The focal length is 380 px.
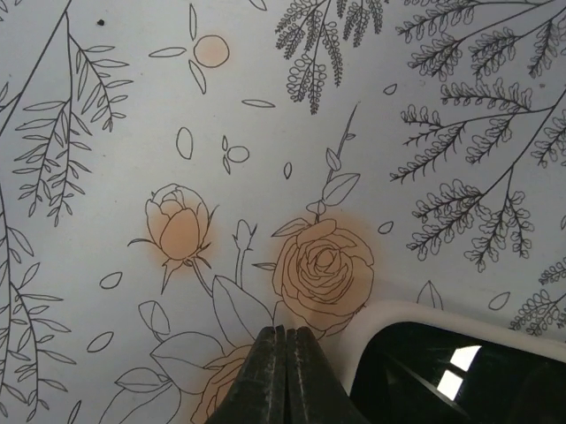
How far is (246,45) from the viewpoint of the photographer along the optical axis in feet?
0.33

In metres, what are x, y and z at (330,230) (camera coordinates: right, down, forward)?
(0.012, 0.005, 0.101)

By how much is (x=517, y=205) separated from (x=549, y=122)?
2.6 cm

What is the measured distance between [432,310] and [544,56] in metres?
0.08

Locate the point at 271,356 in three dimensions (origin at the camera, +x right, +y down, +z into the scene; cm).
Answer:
(-0.2, 2.9, 7.8)

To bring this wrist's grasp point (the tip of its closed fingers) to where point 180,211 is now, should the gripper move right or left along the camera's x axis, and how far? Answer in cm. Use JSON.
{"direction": "left", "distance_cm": 2.7}

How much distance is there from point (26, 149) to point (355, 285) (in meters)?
0.09

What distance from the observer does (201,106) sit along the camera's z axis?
10.0 cm

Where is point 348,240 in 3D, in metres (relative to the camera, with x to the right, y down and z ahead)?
(0.017, 0.008, 0.101)

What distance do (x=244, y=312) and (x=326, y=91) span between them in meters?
0.06

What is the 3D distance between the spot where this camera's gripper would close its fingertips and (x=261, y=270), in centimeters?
2.0

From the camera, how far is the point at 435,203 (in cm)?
10.4

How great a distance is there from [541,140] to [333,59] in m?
0.06

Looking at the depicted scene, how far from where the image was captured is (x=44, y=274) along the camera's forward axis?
0.10 metres

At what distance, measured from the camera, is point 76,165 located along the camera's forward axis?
96mm

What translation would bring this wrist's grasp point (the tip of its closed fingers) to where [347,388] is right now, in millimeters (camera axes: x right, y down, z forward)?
(16, 11, 3)

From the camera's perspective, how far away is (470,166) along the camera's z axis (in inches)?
4.13

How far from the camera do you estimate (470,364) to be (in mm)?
100

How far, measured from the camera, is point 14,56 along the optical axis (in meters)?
0.10

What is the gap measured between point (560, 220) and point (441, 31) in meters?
0.06

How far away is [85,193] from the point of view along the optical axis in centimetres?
9.6
